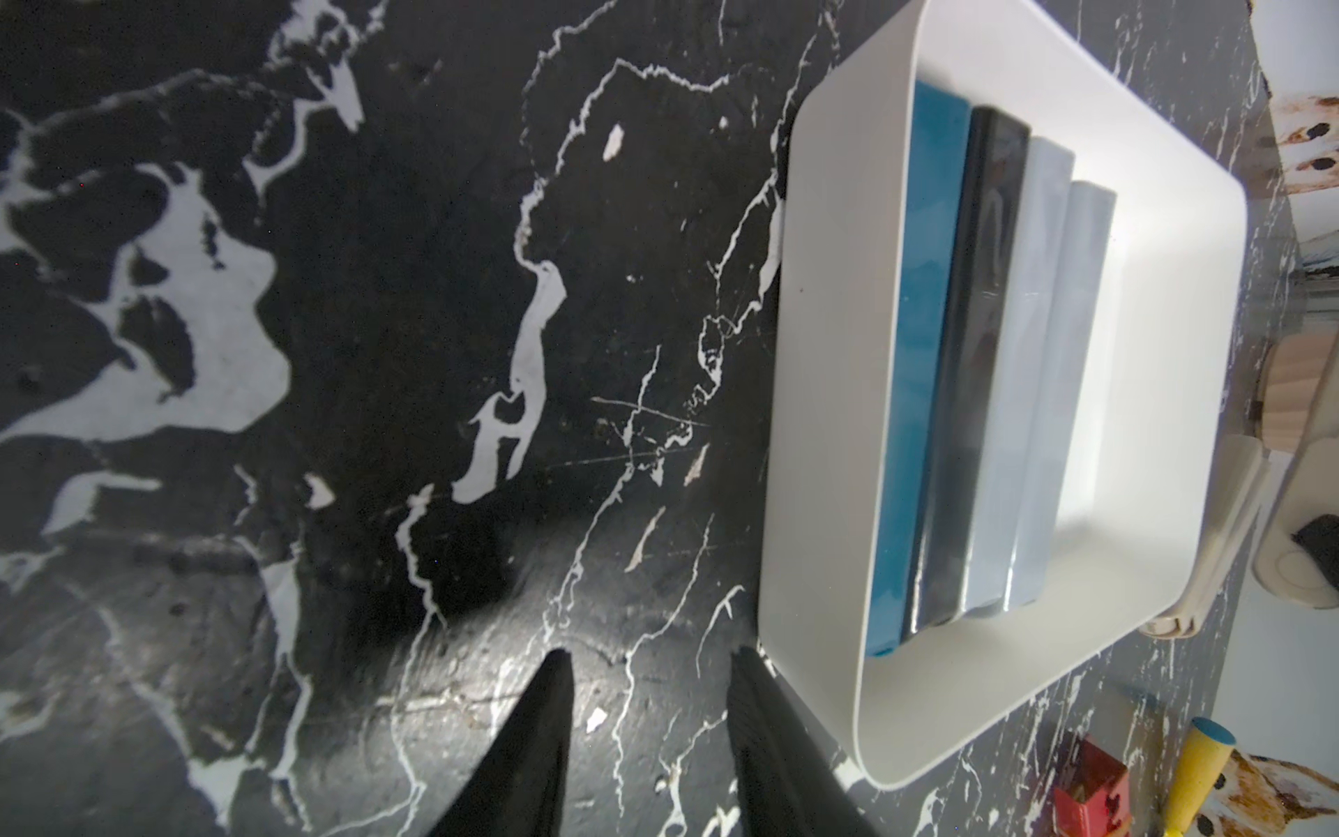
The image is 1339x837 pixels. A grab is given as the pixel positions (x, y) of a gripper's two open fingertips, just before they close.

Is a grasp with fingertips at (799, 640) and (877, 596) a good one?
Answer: Yes

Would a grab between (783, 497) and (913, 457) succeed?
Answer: Yes

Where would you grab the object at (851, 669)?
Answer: [[815, 481], [889, 469]]

